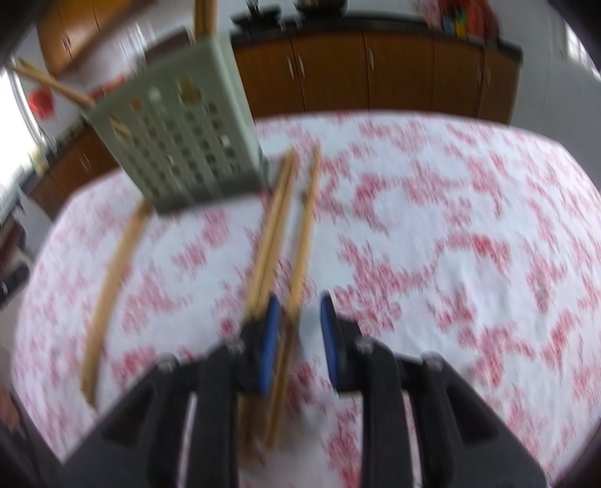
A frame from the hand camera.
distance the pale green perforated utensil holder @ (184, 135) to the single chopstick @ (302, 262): 13.3 centimetres.
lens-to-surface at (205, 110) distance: 13.7 centimetres.
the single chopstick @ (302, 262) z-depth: 15.2 centimetres.
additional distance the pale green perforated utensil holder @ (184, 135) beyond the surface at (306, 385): 4.2 centimetres.
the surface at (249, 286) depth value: 14.5 centimetres.
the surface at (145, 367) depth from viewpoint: 12.1 centimetres.
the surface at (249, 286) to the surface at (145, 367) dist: 10.2 centimetres.
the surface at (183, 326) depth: 13.8 centimetres.
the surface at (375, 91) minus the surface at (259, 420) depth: 95.5 centimetres.
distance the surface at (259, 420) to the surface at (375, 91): 143.9 centimetres.
